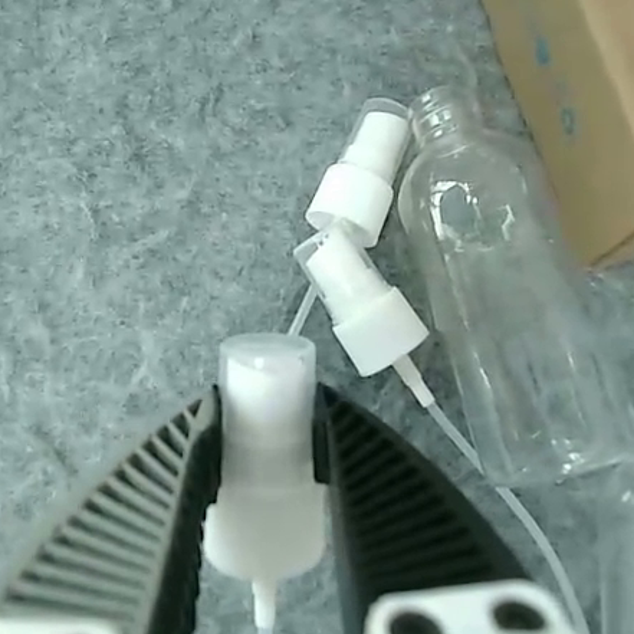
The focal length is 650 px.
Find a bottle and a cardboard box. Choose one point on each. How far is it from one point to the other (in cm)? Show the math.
Bottle: pixel (549, 416), depth ≈ 19.2 cm
Cardboard box: pixel (594, 89), depth ≈ 16.9 cm
Offset in the image plane ≈ 8.8 cm
Depth offset = 19.2 - 16.9 = 2.3 cm
Total distance = √(offset in the image plane² + depth offset²) = √(8.8² + 2.3²) = 9.1 cm
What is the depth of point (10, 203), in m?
0.220
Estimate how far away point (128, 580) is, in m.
0.084
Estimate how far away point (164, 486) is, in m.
0.102
